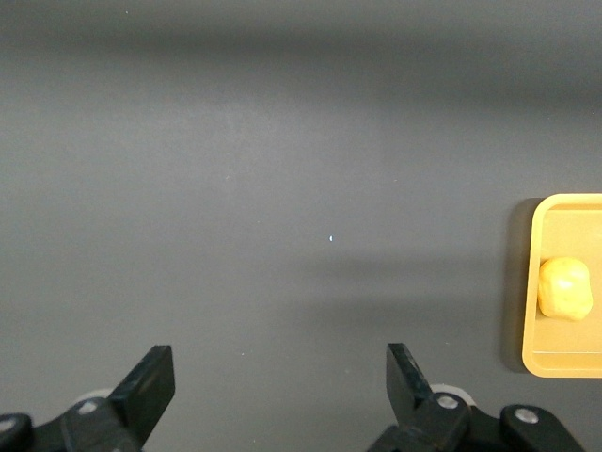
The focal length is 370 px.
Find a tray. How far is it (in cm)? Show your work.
Location: (559, 347)
Edge pixels: (562, 194), (562, 377)
Apparent size = 377 − 194 = 183 px
Real size ≈ 26.6 cm
Depth = focal length × real size ÷ apparent size = 370 × 26.6 ÷ 183 = 53.8 cm
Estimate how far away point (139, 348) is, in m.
0.552
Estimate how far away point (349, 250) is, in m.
0.532
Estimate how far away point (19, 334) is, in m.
0.550
